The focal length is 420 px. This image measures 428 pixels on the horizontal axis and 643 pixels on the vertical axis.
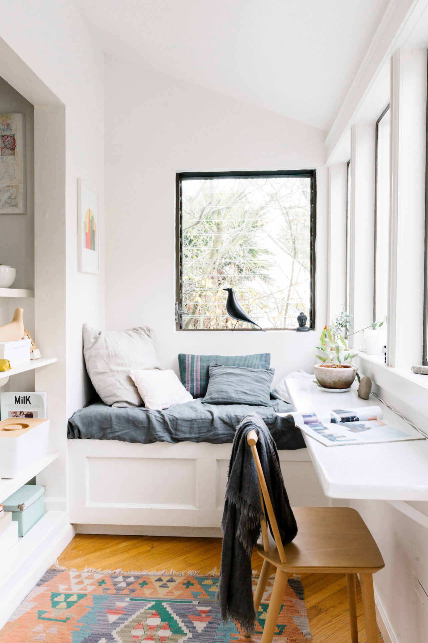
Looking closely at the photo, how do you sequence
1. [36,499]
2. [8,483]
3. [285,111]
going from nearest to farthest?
1. [8,483]
2. [36,499]
3. [285,111]

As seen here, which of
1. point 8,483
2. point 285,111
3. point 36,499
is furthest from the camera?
point 285,111

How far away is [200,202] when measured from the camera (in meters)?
3.07

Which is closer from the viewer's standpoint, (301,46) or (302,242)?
(301,46)

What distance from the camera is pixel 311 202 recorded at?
9.93 ft

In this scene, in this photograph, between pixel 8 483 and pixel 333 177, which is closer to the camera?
pixel 8 483

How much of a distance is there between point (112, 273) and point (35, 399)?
1093 millimetres

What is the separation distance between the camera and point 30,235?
2327 mm

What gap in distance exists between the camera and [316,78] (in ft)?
7.45

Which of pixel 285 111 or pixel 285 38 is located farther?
pixel 285 111

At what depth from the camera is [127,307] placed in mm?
3007

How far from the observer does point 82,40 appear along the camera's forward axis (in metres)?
2.47

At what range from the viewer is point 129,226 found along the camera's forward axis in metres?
2.98

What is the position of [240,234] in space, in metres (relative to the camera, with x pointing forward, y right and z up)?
(3.06, 0.19, 0.63)

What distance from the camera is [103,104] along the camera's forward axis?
292 centimetres

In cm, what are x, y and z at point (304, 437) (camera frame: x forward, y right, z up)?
(144, 31, -39)

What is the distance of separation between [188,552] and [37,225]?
1.86 meters

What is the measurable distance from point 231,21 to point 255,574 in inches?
105

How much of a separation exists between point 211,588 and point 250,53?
8.81 feet

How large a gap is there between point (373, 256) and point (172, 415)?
140cm

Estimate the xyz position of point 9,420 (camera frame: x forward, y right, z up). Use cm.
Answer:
(210, -101, -48)

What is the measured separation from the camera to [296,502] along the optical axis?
224 cm

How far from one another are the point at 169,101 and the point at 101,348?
177cm
